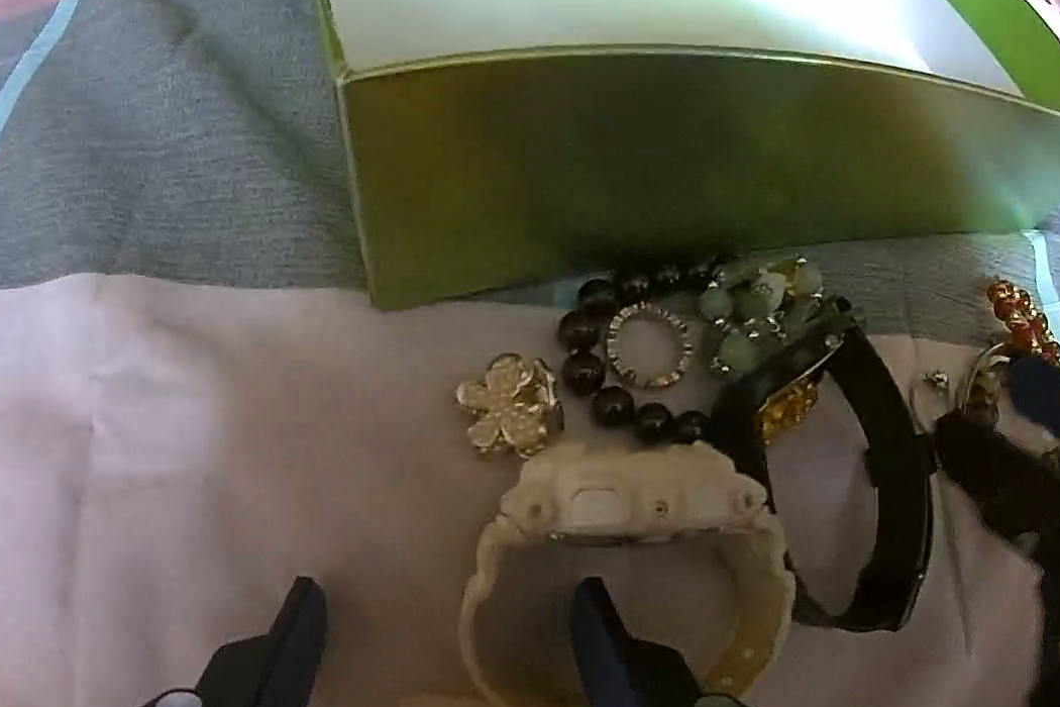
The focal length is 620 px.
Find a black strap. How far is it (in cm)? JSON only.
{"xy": [901, 455], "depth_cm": 12.1}
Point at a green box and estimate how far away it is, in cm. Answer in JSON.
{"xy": [621, 26], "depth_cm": 17.4}
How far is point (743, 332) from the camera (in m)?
0.134
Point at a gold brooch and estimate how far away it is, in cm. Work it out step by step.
Pixel: (514, 405)
Edge pixels: (476, 418), (557, 393)
Size in pixels = sqrt((557 - 476)**2 + (418 - 393)**2) = 85 px
Real size ~ 1.8 cm
Depth = focal length * real size / size in pixels = 620 * 1.8 / 85 = 13.1 cm
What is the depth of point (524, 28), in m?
0.172
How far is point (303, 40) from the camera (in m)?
0.169
